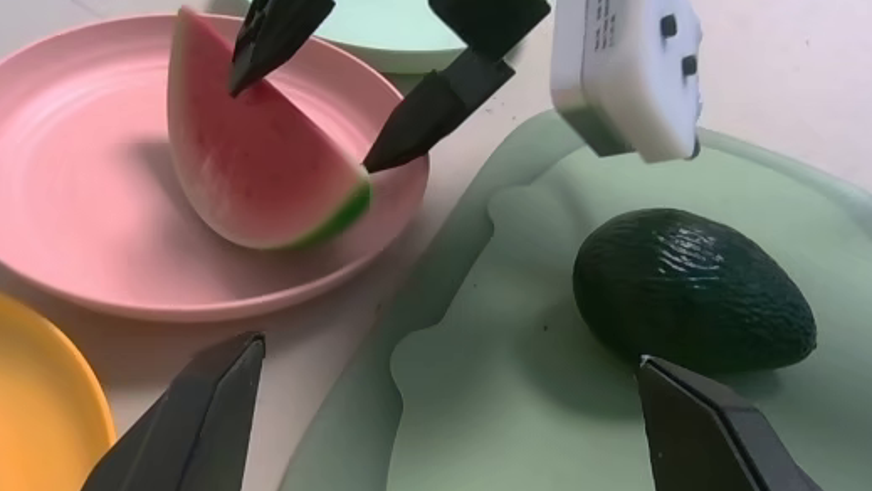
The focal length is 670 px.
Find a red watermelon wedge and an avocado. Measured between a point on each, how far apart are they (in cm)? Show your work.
Red watermelon wedge: at (264, 175), depth ~ 24.9 cm
Avocado: at (671, 285), depth ~ 22.6 cm
Difference in the image plane ~ 14.9 cm
Depth difference = 24.9 - 22.6 = 2.3 cm
Total distance = sqrt(difference in the image plane**2 + depth difference**2) = sqrt(14.9**2 + 2.3**2) = 15.1 cm
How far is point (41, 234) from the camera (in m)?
0.278
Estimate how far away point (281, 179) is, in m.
0.246
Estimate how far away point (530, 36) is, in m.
0.420
